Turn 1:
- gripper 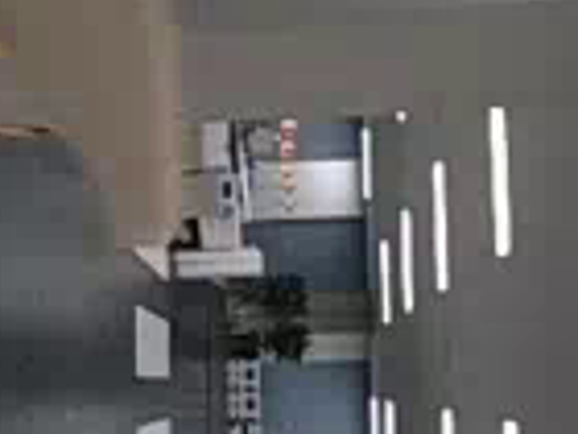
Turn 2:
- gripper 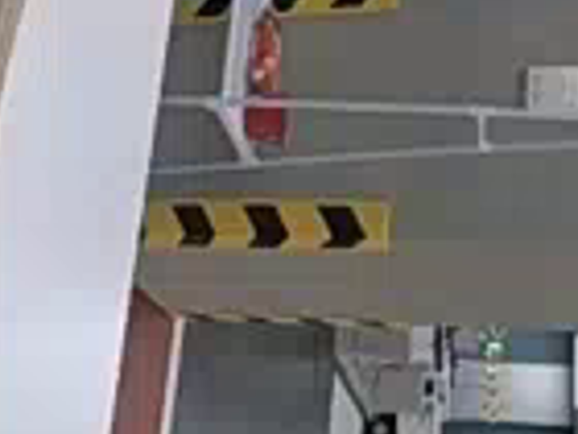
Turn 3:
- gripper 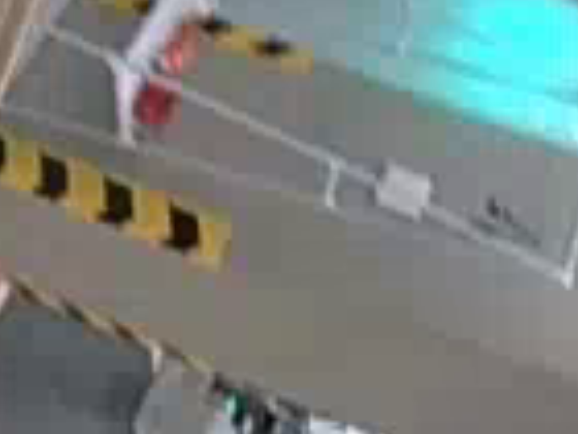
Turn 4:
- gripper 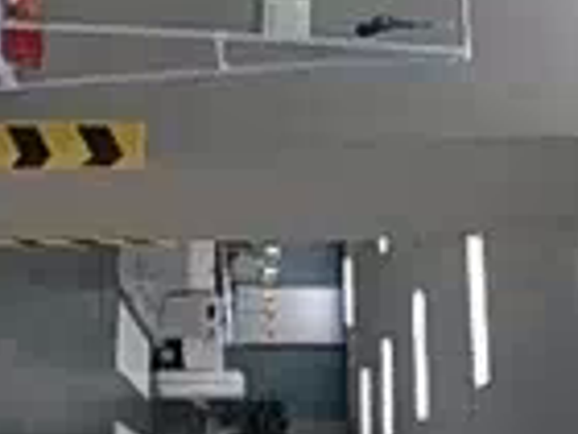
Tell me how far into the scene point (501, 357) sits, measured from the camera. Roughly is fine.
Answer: about 20 feet
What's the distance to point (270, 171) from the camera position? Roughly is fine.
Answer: about 8 feet
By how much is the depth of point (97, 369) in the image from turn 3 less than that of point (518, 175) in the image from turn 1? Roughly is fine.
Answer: 5 feet
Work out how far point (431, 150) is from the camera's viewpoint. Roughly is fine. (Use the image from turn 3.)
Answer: about 8 feet
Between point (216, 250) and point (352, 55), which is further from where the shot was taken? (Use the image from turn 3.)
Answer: point (352, 55)
